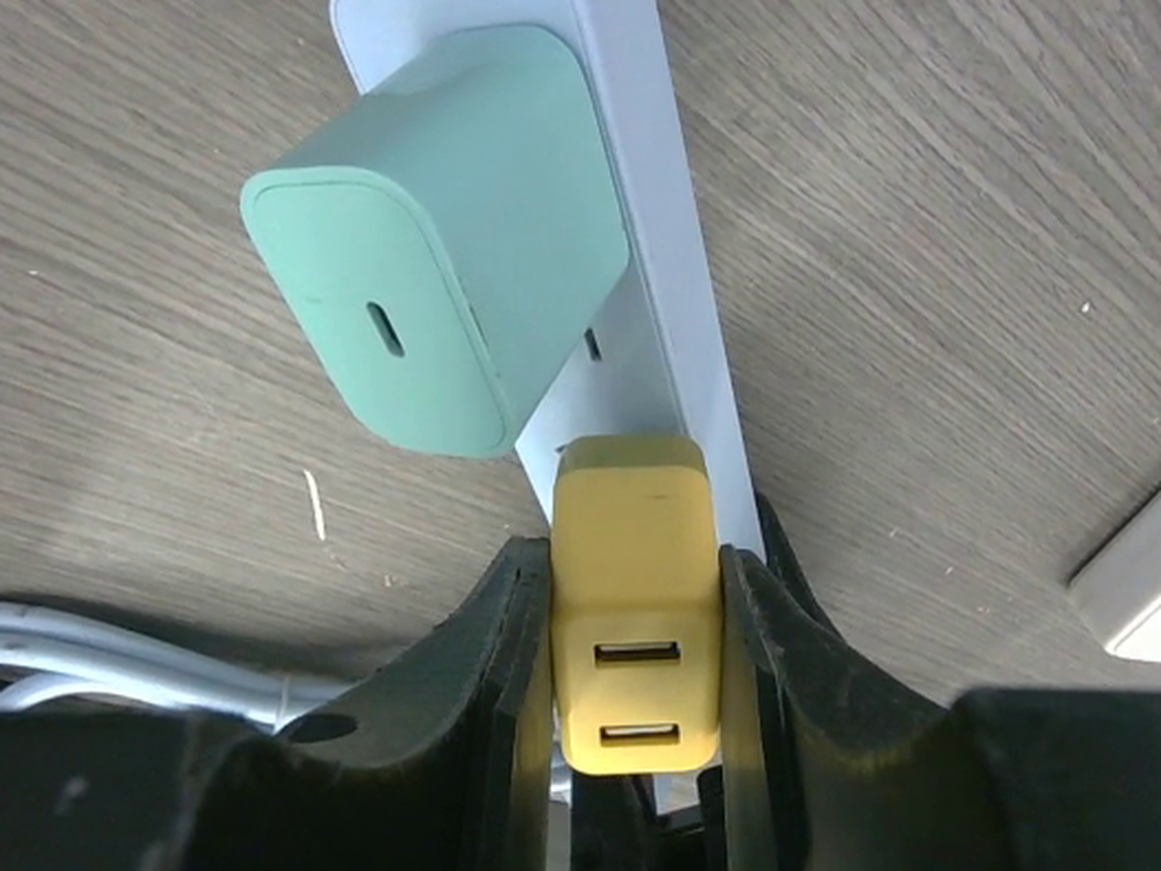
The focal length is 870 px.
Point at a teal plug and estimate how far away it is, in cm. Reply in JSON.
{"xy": [441, 241], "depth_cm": 9.3}
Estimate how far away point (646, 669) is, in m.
0.127
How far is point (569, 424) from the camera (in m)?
0.174
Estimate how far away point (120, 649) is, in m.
0.223
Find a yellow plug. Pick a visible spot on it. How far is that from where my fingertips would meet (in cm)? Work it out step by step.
Where the fingertips would meet: pixel (637, 563), depth ≈ 14.9 cm
Yellow plug: pixel (637, 585), depth ≈ 12.4 cm
Ahead = object depth - fingertip depth = 12.4 - 14.9 = -2.5 cm
Right of the fingertips ≈ 0.1 cm
Down from the fingertips ≈ 0.0 cm
Straight-line distance = √(ahead² + right² + down²) = √((-2.5)² + 0.1² + 0.0²) = 2.5 cm
